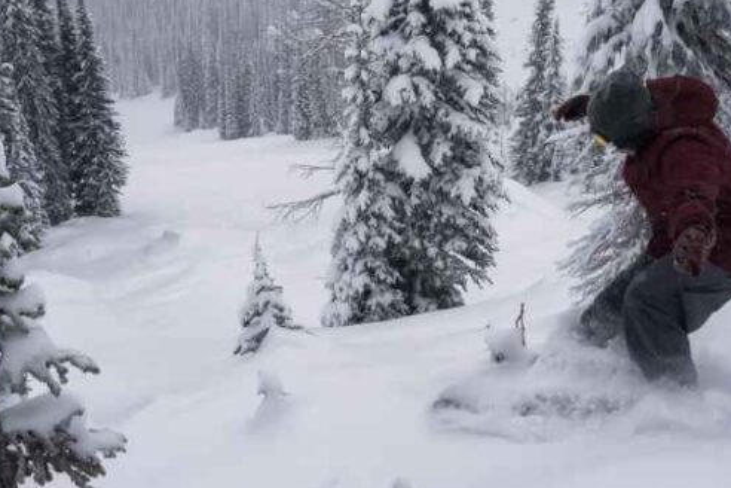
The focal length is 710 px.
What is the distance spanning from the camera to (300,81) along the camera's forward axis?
246ft

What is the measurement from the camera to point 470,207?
18113mm

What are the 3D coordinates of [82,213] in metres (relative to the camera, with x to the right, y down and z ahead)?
(-15.92, -1.84, 42.61)

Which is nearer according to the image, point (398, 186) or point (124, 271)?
point (398, 186)

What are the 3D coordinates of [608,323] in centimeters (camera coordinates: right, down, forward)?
(202, 65, 574)

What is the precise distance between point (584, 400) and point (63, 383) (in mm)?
3361

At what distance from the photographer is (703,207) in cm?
415

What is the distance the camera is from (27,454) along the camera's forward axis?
146 inches

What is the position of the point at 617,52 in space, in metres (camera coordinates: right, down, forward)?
(3.97, -3.00, 10.69)

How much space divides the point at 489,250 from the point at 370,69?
19.2ft

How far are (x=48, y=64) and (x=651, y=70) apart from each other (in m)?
38.0

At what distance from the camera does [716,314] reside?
6.61 m

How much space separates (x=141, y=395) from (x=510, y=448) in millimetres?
6209

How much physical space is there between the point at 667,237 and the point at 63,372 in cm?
412

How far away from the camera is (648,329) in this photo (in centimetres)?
496

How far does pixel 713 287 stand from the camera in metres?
4.72

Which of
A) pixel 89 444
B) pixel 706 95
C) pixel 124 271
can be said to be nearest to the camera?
pixel 89 444

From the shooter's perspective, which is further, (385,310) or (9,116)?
(9,116)

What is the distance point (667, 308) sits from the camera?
488cm

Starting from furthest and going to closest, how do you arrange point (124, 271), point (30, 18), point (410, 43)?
1. point (30, 18)
2. point (124, 271)
3. point (410, 43)

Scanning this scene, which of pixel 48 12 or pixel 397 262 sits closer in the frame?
pixel 397 262

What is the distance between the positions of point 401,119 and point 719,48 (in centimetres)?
820

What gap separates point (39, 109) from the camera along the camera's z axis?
3971 centimetres
